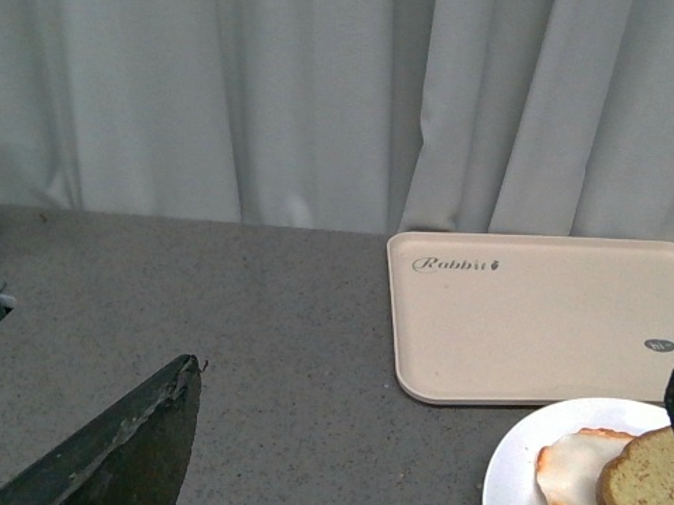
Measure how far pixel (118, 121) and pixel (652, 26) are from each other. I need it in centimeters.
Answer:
They're about 57.8 centimeters apart.
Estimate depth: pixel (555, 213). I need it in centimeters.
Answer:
64.9 centimeters or so.
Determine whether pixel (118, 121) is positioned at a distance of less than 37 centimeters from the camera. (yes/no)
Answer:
No
